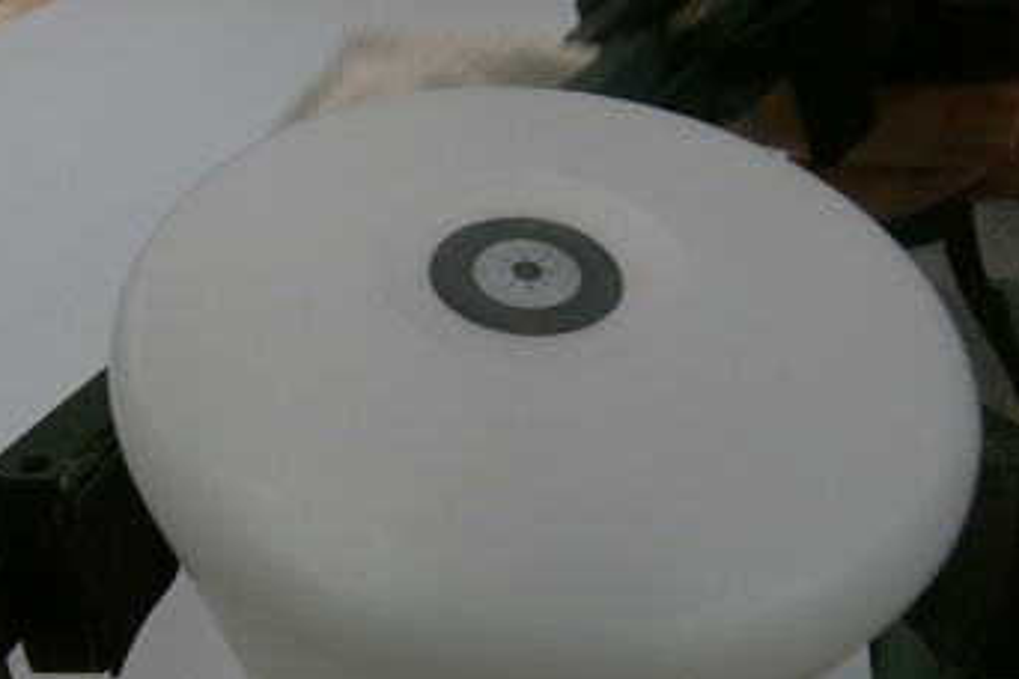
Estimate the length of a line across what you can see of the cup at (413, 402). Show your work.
Physical span ≈ 7.8 cm
Edges: (111, 402), (975, 402)
Span in pixels = 975 - 111 = 864 px
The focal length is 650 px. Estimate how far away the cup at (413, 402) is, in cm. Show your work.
Distance = focal length * physical span / span in pixels = 650 * 7.8 / 864 = 5.9 cm
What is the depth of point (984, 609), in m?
0.07
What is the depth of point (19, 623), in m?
0.07
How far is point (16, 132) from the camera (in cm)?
32.4
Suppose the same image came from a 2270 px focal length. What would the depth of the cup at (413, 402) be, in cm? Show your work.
Distance = focal length * physical span / span in pixels = 2270 * 7.8 / 864 = 20.5 cm
